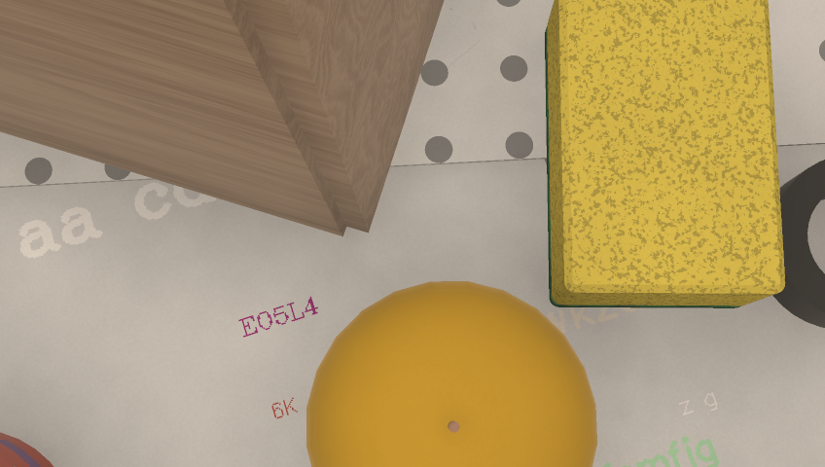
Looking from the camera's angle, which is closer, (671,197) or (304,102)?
(304,102)

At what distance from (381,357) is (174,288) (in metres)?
0.099

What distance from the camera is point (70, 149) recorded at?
0.312m

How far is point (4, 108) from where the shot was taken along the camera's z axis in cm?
27.6

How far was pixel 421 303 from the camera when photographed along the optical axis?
0.252 m

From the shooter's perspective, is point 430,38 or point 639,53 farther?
point 430,38

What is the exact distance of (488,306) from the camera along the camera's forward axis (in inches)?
9.86

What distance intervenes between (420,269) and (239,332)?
2.37 inches

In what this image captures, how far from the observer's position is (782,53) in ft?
1.053

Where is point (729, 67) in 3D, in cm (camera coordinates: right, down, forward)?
(8.9, -4.7, 27.9)

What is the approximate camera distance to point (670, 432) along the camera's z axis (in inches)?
11.87

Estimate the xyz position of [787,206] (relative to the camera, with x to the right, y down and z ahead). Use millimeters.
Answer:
(112, -8, 294)

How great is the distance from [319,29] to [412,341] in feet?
0.327

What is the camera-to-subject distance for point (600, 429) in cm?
30.2

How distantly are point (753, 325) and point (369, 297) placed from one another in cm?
12.0

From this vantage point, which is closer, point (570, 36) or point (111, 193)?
point (570, 36)

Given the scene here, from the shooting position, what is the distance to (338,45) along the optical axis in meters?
0.182
